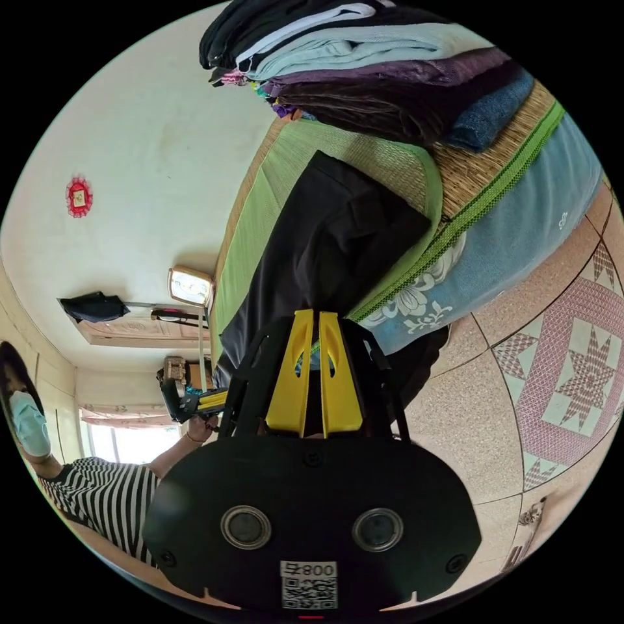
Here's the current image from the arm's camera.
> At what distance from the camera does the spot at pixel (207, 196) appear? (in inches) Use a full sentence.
The spot at pixel (207, 196) sits 29.7 in from the camera.
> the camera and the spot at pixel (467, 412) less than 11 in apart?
no
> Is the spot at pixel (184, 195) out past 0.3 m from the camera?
yes
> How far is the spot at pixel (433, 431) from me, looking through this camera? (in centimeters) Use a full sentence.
The camera sees the spot at pixel (433, 431) at a depth of 56.0 cm.
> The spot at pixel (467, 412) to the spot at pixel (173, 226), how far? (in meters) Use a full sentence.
Taking depth into account, the spot at pixel (467, 412) and the spot at pixel (173, 226) are 1.646 m apart.
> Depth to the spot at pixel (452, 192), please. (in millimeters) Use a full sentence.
The camera sees the spot at pixel (452, 192) at a depth of 100 mm.
